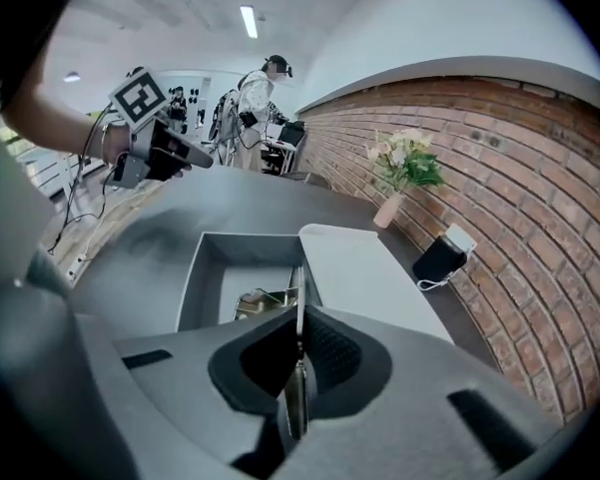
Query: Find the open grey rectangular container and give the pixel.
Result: (197, 271)
